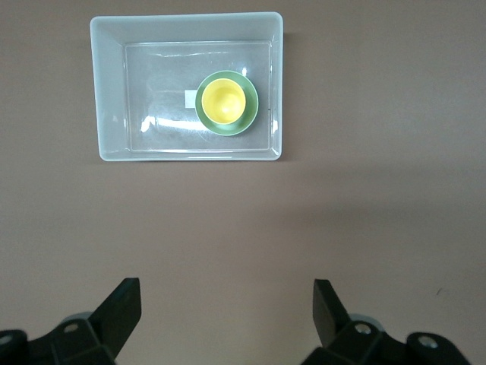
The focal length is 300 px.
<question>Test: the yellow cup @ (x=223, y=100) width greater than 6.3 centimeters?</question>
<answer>Yes.</answer>
